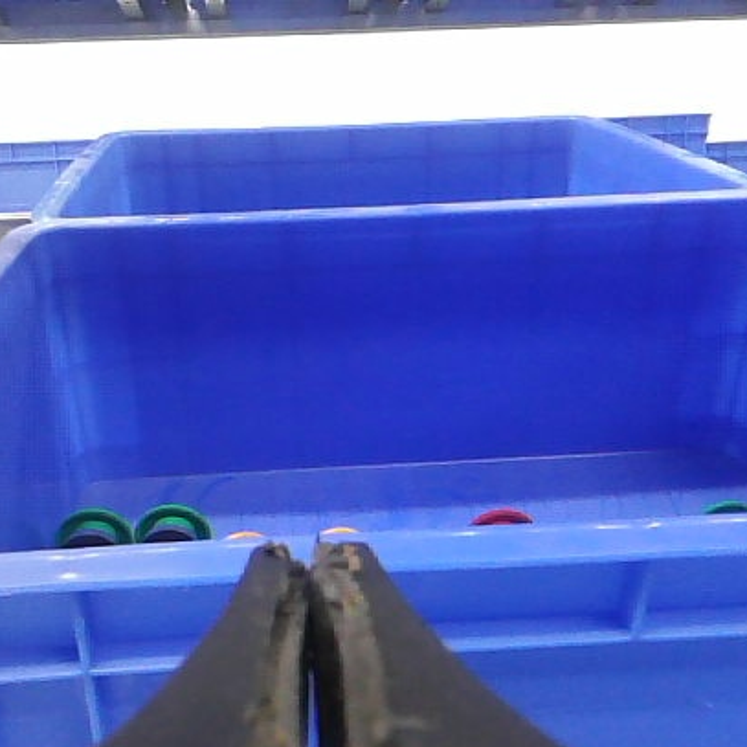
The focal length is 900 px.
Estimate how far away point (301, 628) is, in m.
0.09
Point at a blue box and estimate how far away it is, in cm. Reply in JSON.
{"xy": [608, 366], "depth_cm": 53.1}
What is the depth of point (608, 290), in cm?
51.1
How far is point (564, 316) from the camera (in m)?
0.52
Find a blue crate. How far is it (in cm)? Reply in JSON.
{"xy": [257, 169], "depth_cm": 77.1}
